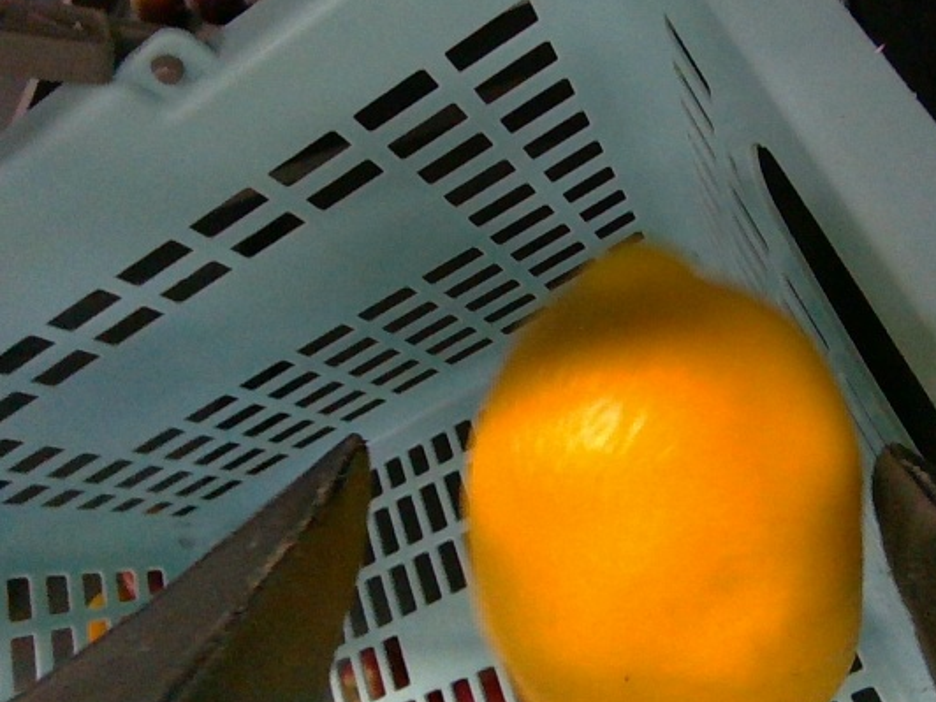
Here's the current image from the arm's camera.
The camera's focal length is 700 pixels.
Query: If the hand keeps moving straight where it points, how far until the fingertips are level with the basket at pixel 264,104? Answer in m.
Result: Roughly 0.105 metres.
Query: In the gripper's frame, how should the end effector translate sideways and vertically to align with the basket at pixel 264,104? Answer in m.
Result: The gripper should go 0.085 metres to the left and 0.025 metres up.
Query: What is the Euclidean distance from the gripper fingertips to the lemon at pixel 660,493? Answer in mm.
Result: About 8 millimetres straight-line.
